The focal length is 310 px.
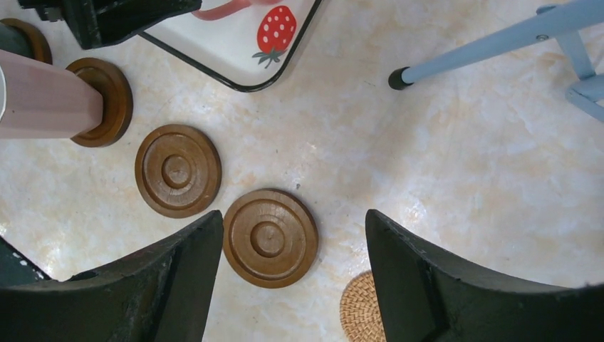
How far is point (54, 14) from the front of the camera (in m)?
0.167

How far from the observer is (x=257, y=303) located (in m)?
0.356

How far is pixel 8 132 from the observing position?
11.05 inches

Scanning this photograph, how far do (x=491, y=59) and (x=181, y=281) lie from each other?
31.7cm

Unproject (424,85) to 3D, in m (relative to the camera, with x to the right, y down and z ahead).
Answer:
(0.119, -0.085, 0.298)

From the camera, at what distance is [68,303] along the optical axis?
0.048 metres

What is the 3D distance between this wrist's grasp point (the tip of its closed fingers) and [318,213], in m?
0.185

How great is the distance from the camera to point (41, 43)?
0.389 metres

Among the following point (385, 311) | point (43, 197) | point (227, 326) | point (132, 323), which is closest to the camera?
point (132, 323)

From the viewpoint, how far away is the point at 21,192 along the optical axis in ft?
1.398

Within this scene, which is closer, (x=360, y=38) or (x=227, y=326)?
(x=360, y=38)

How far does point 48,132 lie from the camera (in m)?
0.315

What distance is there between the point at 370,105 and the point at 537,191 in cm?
17.4

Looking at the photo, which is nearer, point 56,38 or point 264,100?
point 264,100

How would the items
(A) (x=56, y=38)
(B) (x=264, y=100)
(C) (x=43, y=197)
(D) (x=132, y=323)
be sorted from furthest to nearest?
1. (C) (x=43, y=197)
2. (A) (x=56, y=38)
3. (B) (x=264, y=100)
4. (D) (x=132, y=323)

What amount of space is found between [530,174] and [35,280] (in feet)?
2.053

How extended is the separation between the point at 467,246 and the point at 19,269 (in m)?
0.584

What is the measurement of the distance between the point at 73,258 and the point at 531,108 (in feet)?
1.860

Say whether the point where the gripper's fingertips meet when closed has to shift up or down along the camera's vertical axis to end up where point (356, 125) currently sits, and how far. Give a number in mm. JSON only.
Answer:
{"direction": "up", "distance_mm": 69}

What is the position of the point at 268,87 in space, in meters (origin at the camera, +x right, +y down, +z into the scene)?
(-0.036, -0.093, 0.333)

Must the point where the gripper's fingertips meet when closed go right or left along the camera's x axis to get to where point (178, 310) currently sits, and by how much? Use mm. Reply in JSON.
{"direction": "left", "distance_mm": 33}

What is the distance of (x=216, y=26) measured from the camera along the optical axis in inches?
13.31

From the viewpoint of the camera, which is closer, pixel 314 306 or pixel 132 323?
pixel 132 323

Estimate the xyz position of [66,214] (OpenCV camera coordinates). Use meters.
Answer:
(-0.318, 0.055, 0.411)

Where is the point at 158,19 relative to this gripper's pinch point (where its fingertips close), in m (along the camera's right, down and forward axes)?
(-0.091, -0.122, 0.053)

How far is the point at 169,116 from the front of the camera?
1.193ft

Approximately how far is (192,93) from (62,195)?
23.8 cm
